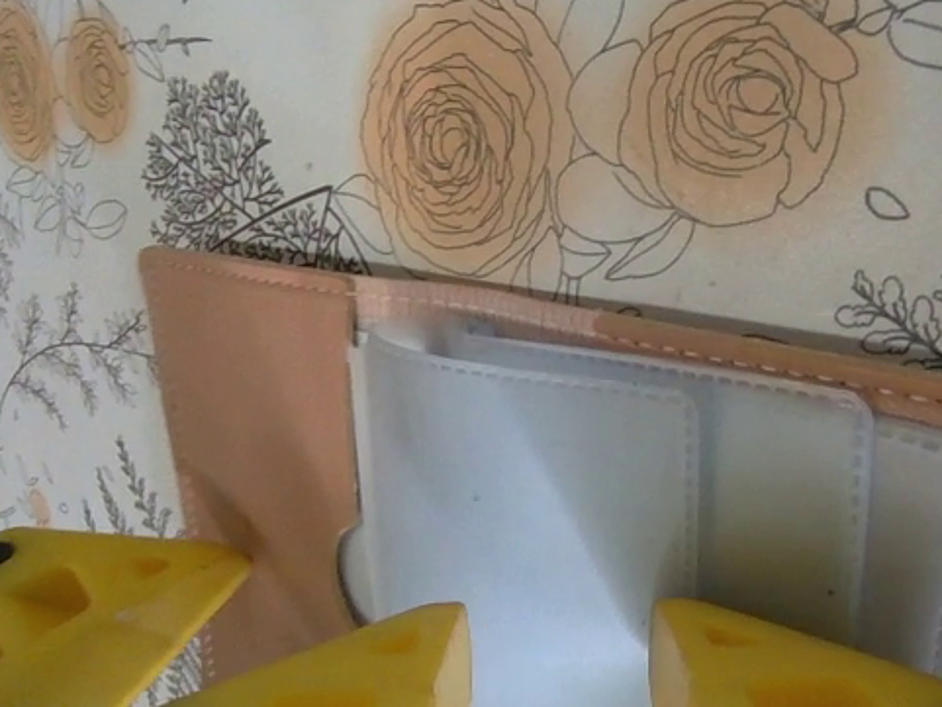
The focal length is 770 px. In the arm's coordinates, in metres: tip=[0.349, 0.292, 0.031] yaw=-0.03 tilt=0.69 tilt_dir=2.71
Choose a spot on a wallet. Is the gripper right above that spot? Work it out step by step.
Wallet: at (549, 465)
Going straight down, the gripper lands at: (620, 592)
Offset right in the image ≈ -0.011 m
Offset up in the image ≈ 0.017 m
Image right, in the arm's axes = (cos(yaw), sin(yaw)) = (cos(-0.03), sin(-0.03)) = (1.000, -0.030)
Image up, in the arm's axes = (-sin(yaw), cos(yaw)) = (0.030, 1.000)
Move = offset right * image right + offset up * image up = -0.011 * (1.000, -0.030) + 0.017 * (0.030, 1.000) = (-0.010, 0.017) m
Goal = tip + move = (0.349, 0.292) + (-0.010, 0.017) = (0.339, 0.309) m
Length of the move = sqrt((-0.010)^2 + 0.017^2) = 0.01972 m
Lined up (within 0.02 m)? 0.01972 < 0.02, so yes
